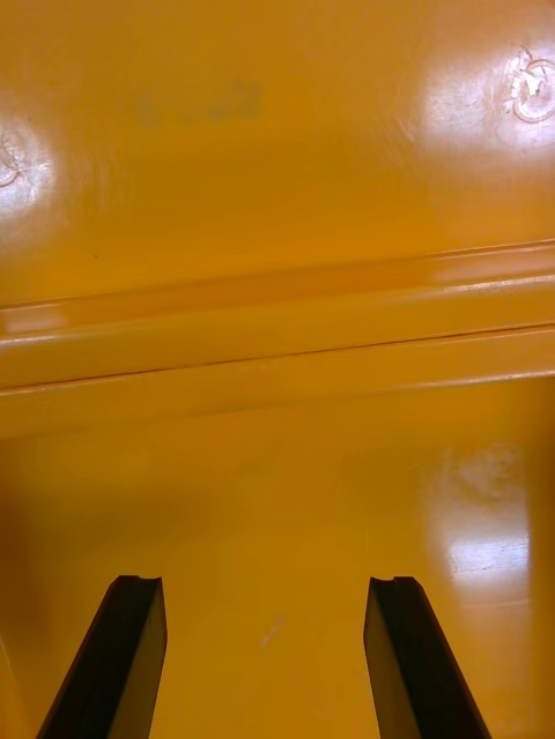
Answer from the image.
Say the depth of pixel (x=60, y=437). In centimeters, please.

About 20.3 centimeters.

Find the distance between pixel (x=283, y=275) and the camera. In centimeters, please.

About 18.5 centimeters.

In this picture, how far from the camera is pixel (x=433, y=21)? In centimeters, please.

About 16.5 centimeters.

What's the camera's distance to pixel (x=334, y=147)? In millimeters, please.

About 175 millimeters.

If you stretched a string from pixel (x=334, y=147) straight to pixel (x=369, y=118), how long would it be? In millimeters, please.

About 17 millimeters.

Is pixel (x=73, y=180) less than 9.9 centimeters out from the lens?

No.

